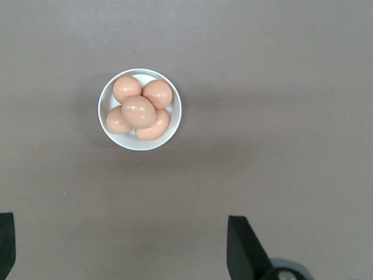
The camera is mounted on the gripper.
How far across, left or right, is the bowl at pixel x=140, y=144 from the jaws? Use m. Use signs: + is left.
-0.003
Robot self-check: advance 0.52m in gripper direction; still short of the bowl at pixel x=140, y=144? Reply YES or NO.
NO
